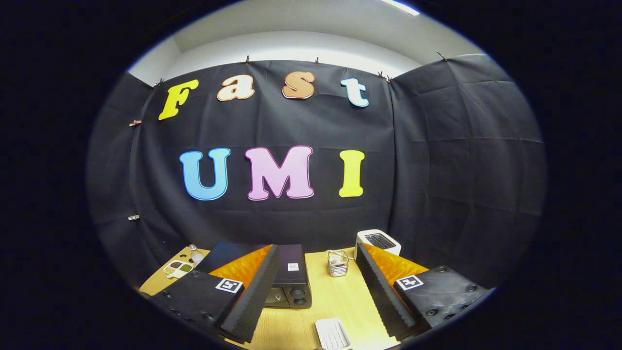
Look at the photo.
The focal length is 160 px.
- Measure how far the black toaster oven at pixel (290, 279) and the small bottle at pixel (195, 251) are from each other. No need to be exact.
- 0.41 m
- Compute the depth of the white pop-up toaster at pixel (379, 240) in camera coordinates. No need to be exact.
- 0.54 m
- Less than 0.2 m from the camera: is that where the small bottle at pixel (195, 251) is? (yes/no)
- no
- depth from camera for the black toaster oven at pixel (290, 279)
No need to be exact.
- 0.32 m
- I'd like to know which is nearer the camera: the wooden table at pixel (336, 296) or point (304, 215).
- the wooden table at pixel (336, 296)
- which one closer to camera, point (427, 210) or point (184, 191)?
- point (184, 191)
